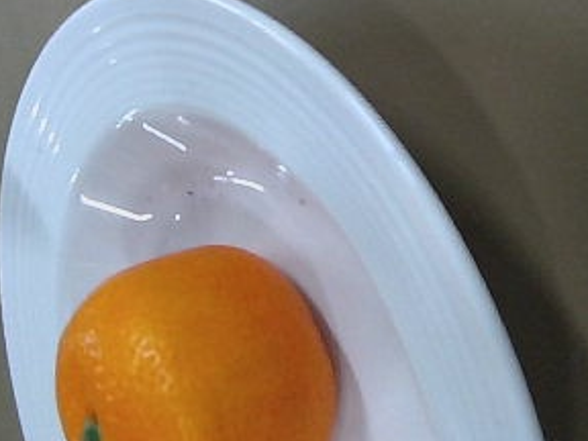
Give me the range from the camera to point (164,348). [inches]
about 8.2in
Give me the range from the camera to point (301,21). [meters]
about 0.228m
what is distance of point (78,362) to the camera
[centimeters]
about 22.6cm
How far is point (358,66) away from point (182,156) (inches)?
about 2.3in
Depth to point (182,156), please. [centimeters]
about 24.8cm
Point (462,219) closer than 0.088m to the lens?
no
